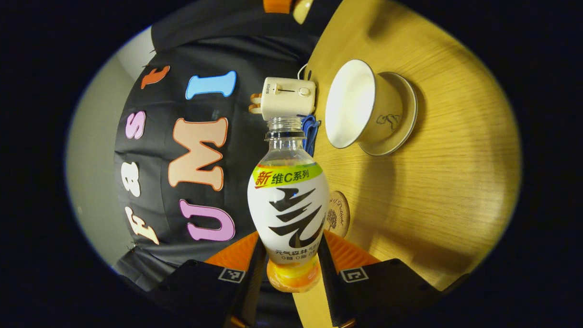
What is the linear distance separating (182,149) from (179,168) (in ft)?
0.350

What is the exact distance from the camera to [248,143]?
680 millimetres

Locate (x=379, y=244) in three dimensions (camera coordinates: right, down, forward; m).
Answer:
(0.082, 0.084, 0.106)

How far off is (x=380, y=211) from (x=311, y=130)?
30.6 centimetres

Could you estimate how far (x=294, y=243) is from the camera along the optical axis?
9.2 centimetres

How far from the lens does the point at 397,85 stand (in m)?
0.084

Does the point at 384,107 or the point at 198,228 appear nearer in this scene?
the point at 384,107

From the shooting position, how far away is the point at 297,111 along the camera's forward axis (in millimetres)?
408

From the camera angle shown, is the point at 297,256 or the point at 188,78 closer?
the point at 297,256

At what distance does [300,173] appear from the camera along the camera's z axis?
93 mm

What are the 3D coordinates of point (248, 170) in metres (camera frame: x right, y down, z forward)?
(-0.197, 0.035, 0.684)

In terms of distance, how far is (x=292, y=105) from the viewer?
0.393m

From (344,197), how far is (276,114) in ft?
1.114

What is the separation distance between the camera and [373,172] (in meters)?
0.144

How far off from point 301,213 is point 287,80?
426mm

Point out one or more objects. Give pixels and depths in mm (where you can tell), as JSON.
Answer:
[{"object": "open white teacup", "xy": [357, 105]}, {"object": "round wooden coaster", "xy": [339, 214]}, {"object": "uncapped bottle", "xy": [287, 203], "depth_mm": 88}]

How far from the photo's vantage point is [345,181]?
7.90 inches

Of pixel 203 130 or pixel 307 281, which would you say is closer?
pixel 307 281
